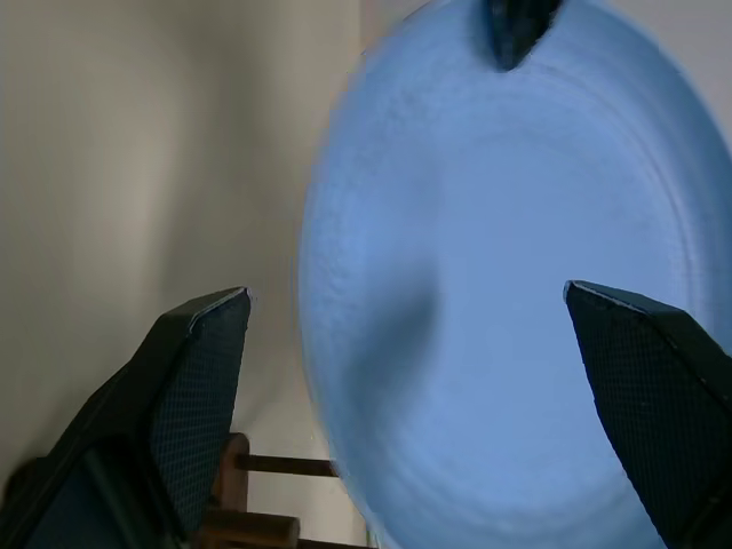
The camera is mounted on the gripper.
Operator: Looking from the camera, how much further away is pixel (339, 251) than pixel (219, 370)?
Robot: 37mm
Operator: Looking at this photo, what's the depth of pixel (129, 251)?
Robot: 198mm
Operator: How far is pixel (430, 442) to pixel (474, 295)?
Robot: 45mm
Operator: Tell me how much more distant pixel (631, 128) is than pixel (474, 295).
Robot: 41mm
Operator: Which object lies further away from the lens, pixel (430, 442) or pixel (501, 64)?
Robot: pixel (501, 64)
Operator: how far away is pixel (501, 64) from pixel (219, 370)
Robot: 135mm
